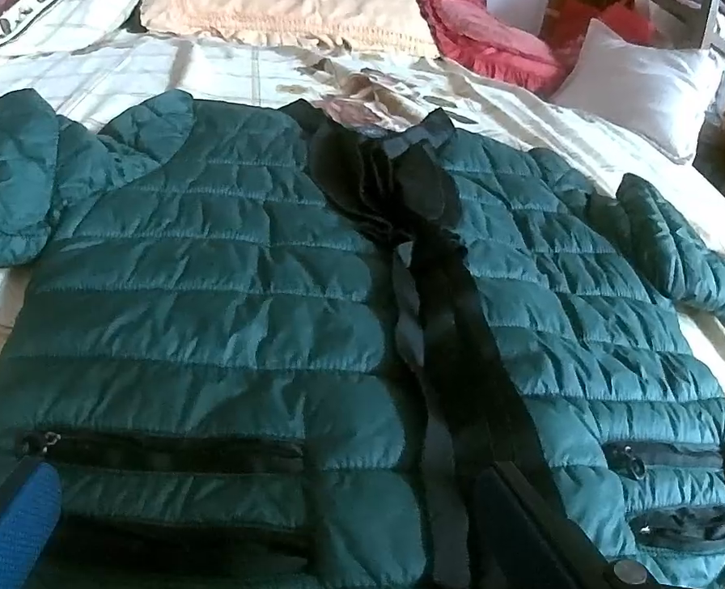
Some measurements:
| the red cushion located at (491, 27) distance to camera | 41.1 inches |
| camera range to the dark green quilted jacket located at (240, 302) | 9.4 inches |
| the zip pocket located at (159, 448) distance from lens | 6.7 inches |
